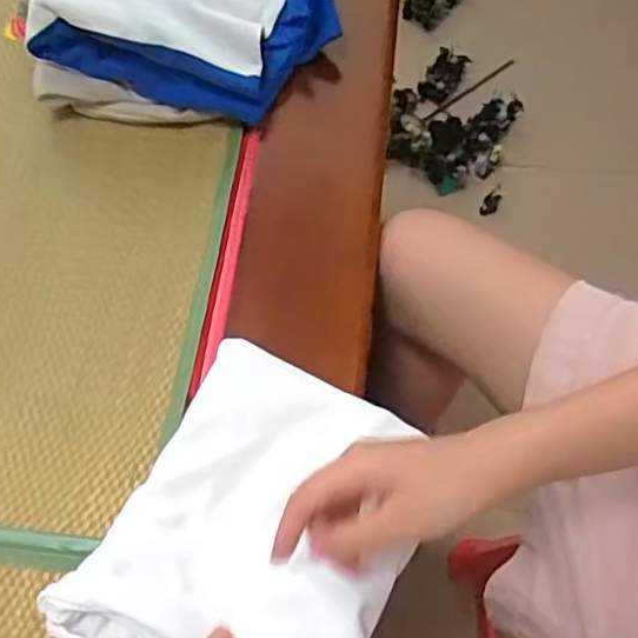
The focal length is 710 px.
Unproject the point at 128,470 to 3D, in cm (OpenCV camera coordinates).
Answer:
(-15.4, 12.2, 55.7)

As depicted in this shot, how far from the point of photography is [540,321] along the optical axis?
56.8cm

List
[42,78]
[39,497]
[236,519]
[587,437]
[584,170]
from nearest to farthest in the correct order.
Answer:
[587,437], [236,519], [39,497], [42,78], [584,170]

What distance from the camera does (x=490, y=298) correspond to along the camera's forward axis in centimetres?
58.3

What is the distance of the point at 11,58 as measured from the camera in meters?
0.772

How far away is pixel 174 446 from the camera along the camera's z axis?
46.2cm

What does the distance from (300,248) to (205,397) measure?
7.27 inches

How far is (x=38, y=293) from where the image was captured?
0.647 meters

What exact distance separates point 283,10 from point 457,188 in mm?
613

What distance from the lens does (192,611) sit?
0.398m

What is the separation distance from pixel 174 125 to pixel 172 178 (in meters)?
0.054

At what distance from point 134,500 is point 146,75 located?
1.396ft

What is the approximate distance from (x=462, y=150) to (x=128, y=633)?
1.026 m

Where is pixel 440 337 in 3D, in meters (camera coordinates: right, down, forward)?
(0.102, 0.017, 0.613)

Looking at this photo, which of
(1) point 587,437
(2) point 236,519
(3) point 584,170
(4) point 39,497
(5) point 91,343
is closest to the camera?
(1) point 587,437

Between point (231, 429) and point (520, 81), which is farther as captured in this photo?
point (520, 81)

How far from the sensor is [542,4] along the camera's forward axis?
1.402 m

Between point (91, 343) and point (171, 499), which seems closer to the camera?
point (171, 499)

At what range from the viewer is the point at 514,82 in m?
1.300

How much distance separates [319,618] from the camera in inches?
15.91

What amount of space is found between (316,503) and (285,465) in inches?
3.09

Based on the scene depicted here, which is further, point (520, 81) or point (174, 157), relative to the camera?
point (520, 81)

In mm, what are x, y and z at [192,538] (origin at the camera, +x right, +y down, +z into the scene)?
(-79, 137, 429)
